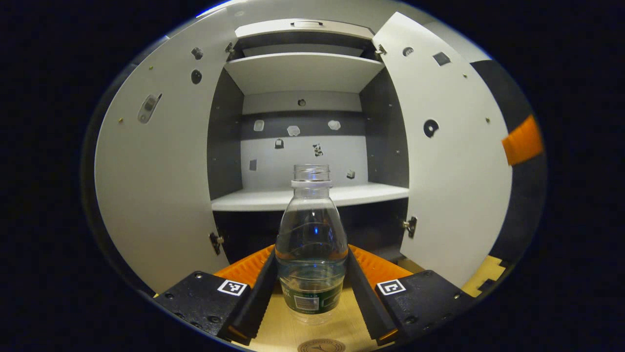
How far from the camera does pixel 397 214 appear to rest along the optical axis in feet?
1.217

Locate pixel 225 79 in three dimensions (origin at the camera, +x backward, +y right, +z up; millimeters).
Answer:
(-330, -261, 341)

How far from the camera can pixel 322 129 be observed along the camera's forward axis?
567 mm

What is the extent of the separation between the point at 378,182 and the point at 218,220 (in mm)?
514

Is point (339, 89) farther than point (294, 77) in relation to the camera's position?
Yes

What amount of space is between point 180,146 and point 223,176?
0.217m

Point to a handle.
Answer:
(305,23)

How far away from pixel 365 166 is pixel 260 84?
0.551 meters

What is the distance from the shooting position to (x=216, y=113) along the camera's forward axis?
1.036 feet

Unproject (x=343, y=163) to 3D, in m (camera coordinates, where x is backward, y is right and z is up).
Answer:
(-0.591, 0.126, 0.068)

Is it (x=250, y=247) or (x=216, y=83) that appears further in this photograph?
(x=250, y=247)

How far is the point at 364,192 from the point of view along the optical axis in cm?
37.1

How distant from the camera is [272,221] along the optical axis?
1.740 feet

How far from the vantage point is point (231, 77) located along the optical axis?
1.202ft

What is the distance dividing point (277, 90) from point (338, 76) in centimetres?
24.8

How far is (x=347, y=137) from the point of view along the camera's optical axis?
0.582 m

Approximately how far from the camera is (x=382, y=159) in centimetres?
47.8

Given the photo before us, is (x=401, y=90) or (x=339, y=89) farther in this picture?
(x=339, y=89)
